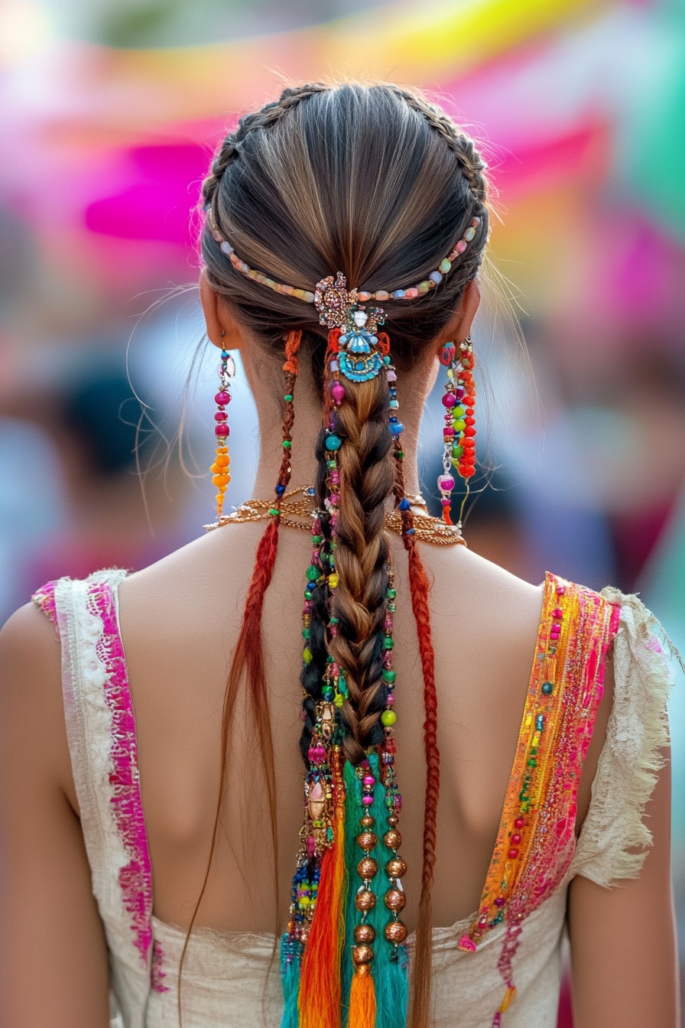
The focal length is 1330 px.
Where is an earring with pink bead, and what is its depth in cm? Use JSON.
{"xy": [223, 429], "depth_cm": 76.3}
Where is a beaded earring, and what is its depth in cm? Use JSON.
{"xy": [458, 421], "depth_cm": 77.2}
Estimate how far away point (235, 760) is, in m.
0.663
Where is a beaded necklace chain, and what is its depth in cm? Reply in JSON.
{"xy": [308, 513], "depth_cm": 69.3}
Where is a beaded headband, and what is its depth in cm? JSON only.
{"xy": [329, 280], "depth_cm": 65.7}
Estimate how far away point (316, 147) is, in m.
0.665
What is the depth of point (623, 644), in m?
0.700
